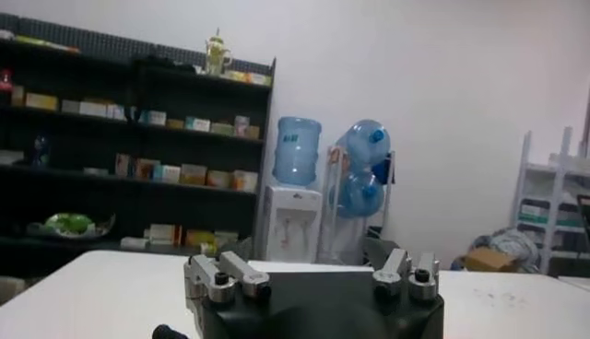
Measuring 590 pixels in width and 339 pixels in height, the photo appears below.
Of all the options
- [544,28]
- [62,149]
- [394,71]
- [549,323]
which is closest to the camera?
[549,323]

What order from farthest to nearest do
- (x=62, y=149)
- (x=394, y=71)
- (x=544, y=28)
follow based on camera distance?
(x=544, y=28), (x=394, y=71), (x=62, y=149)

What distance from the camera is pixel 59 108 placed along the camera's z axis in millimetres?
1702

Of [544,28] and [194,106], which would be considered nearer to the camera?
[194,106]

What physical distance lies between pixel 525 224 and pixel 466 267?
64.7 cm

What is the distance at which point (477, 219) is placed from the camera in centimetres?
239.8

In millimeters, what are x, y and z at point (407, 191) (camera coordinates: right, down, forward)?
(824, 141, 2264)

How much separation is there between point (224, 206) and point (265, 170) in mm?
355

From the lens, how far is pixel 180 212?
190.5 centimetres

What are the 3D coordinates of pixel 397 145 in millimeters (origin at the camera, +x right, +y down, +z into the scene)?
(737, -201, 2230)

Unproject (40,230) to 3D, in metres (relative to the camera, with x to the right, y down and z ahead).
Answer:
(-1.321, 0.299, 1.536)

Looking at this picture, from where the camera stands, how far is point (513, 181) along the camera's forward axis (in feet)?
8.020

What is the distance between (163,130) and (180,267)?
133.6 centimetres

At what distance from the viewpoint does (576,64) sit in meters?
2.527

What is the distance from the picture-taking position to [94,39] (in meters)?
1.803

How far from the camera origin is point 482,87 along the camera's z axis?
234.8cm

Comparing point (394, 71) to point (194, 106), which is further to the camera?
point (394, 71)

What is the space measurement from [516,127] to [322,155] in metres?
1.650

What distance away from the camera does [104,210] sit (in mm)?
1814

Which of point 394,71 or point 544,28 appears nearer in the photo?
point 394,71

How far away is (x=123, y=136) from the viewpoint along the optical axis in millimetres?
1846

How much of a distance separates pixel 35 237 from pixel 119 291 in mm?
1529

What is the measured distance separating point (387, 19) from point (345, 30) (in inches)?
13.33
